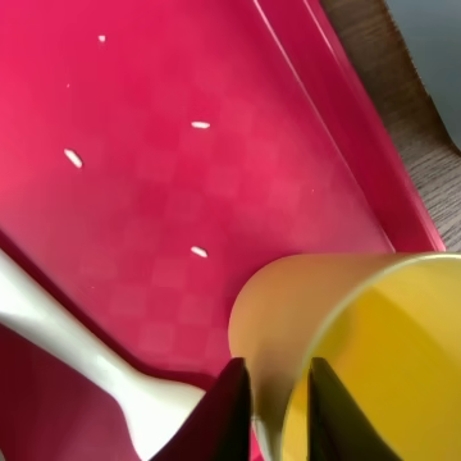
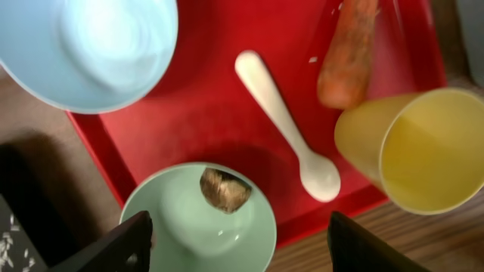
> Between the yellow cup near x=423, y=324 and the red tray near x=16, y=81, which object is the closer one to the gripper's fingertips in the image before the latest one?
yellow cup
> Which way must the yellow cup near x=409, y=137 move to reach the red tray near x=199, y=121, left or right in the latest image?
left
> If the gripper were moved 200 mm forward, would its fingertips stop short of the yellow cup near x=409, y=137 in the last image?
nope
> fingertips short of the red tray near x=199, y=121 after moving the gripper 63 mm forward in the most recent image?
yep
